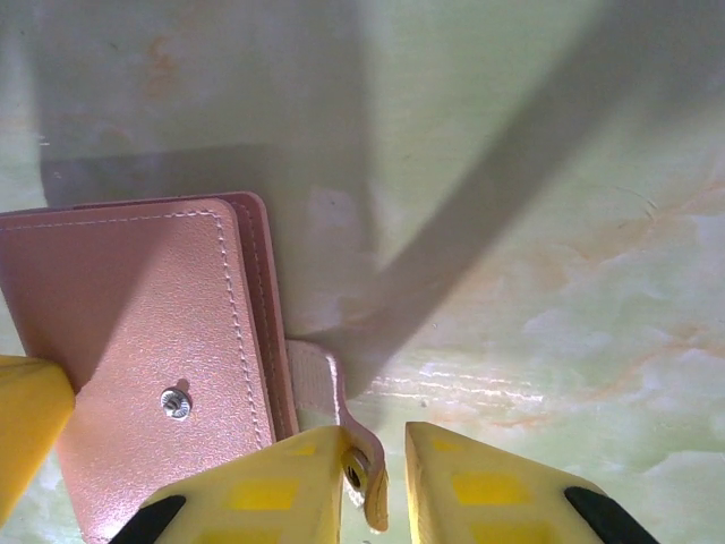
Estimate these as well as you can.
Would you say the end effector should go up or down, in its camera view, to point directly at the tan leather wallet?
Up
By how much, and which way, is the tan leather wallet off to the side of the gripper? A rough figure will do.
Left 54 mm
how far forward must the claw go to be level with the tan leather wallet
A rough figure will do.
Roughly 25 mm
